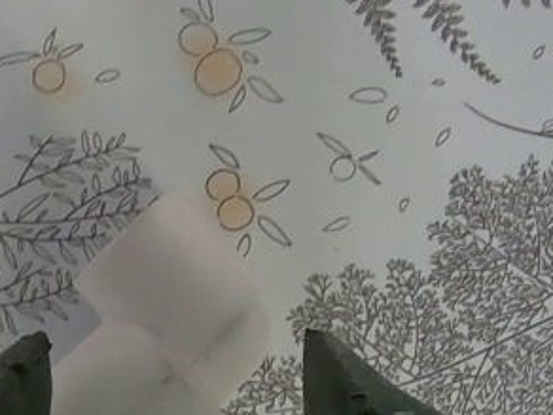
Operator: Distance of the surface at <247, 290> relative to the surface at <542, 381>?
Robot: roughly 9.9 cm
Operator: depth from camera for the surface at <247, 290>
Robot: roughly 16.4 cm
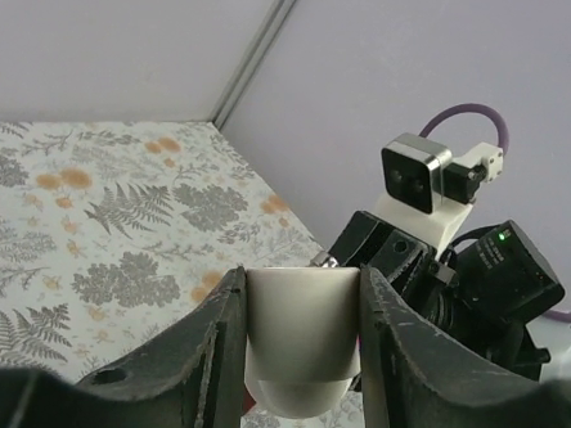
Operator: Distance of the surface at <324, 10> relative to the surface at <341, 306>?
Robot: roughly 86.2 cm
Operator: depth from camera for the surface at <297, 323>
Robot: roughly 13.4 cm
